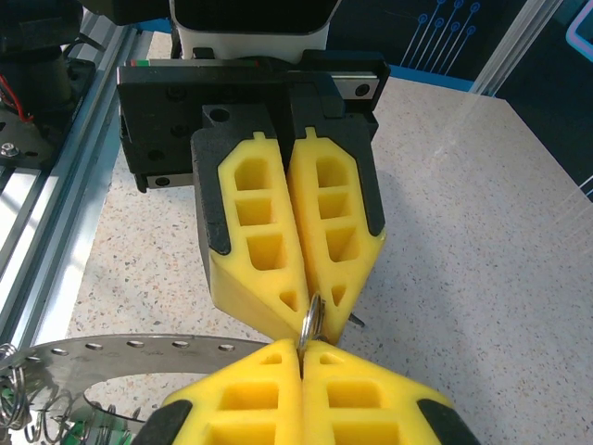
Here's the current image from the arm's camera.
### Next: pixel x=315, y=374 or pixel x=417, y=346, which is closer to the camera?
Pixel x=315, y=374, I think.

### Measure the straight-line distance from pixel x=53, y=65 to pixel x=328, y=131.
~368 millimetres

### Pixel x=328, y=131 vs pixel x=53, y=65, which is nearer the lens?
Pixel x=328, y=131 is closer.

### Who is nearer to the camera, pixel x=167, y=69 or pixel x=565, y=383?
It looks like pixel x=167, y=69 is nearer.

### what is distance of pixel x=546, y=209 to the camera
That's 536 millimetres.

### Between pixel x=167, y=69 and pixel x=315, y=374, how far is it?
Roughly 101 millimetres.

